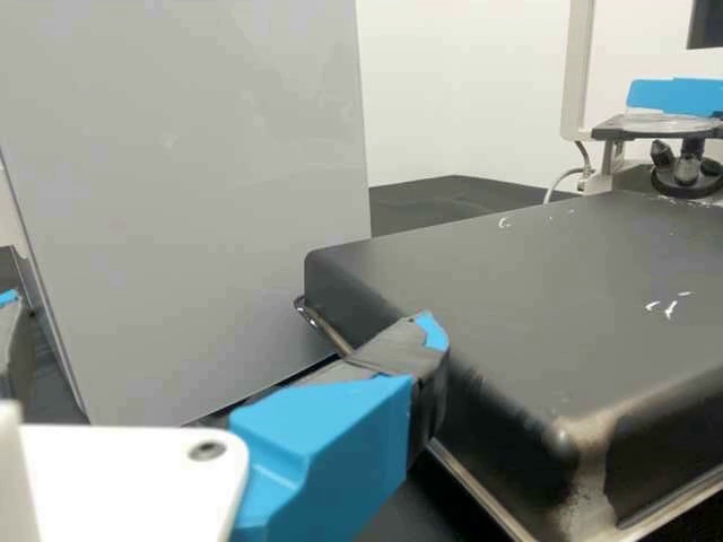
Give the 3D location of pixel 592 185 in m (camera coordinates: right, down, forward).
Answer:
(0.279, -0.104, 0.609)

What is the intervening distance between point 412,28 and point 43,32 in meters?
1.049

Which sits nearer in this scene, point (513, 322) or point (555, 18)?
point (513, 322)

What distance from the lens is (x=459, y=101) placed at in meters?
1.234

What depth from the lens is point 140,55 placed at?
310 millimetres

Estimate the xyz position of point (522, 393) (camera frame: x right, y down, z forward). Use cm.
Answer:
(6.4, 4.8, 20.0)

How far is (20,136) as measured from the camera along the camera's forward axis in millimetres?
286

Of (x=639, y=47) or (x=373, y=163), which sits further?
(x=373, y=163)

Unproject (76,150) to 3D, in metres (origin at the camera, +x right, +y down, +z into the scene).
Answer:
(-0.167, -0.072, 0.302)

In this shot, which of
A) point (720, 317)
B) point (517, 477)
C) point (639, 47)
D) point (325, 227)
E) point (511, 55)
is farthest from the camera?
point (511, 55)

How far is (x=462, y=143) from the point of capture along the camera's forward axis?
1.261 m

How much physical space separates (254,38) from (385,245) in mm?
171

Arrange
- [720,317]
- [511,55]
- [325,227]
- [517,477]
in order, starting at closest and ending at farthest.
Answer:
[517,477]
[720,317]
[325,227]
[511,55]

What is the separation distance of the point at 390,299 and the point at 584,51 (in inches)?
18.20

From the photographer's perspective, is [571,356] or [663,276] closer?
[571,356]

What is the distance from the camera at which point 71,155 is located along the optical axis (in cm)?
30.1

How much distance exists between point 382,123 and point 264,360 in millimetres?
945

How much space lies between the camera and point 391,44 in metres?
1.183

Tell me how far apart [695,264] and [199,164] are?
1.060 feet

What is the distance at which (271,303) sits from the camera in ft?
1.316

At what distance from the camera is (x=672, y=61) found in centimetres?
78.3

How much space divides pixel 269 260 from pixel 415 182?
906 millimetres

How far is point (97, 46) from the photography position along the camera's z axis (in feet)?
0.972
